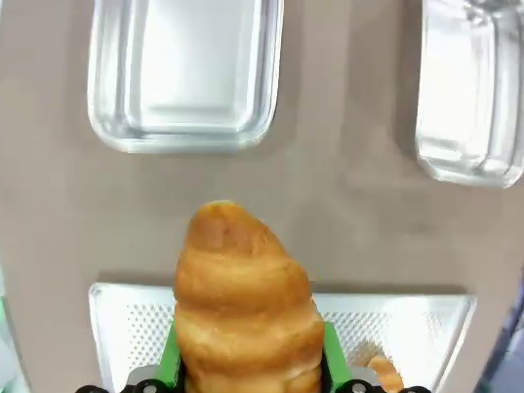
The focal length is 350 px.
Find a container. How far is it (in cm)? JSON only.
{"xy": [184, 70], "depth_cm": 25.6}
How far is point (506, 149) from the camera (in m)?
0.26
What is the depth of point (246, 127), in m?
0.26
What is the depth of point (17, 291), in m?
0.31
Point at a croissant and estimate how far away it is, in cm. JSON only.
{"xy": [249, 327], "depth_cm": 10.5}
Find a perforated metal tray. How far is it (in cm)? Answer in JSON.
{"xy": [419, 331], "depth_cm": 35.9}
